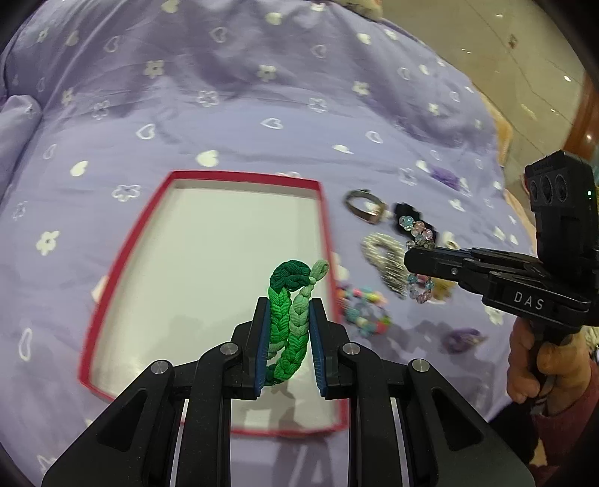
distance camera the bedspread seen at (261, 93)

around 410 millimetres

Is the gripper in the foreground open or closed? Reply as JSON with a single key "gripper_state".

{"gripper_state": "open"}

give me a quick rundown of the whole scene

A gripper in the foreground has its jaws around a green braided loop, above a white board or tray with a red rim on a patterned purple bed cover. To the right are bracelet-like items, including a silver chain and a colorful beaded one, plus some small purple things. A hand on the right holds a second black gripper marked DAS, which has a sparkly beaded piece at its tip.

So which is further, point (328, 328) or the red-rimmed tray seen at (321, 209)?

the red-rimmed tray seen at (321, 209)

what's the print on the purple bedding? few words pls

white hearts and flowers

